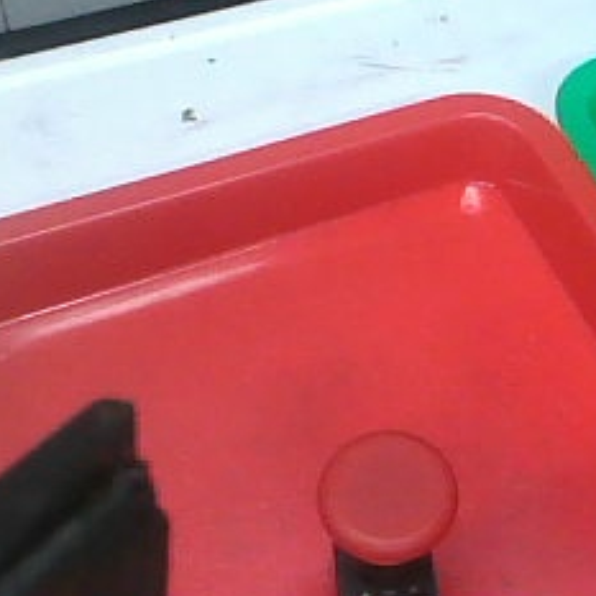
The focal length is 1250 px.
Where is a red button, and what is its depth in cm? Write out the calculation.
Pixel: (390, 494)
Opposite edges: (326, 529), (450, 467)
Apparent span = √((450 − 326)² + (529 − 467)²) = 139 px
Real span ≈ 3.7 cm
Depth = focal length × real span ÷ apparent span = 1250 × 3.7 ÷ 139 = 33.3 cm
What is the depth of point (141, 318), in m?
0.462
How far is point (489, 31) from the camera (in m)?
0.588
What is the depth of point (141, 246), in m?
0.467
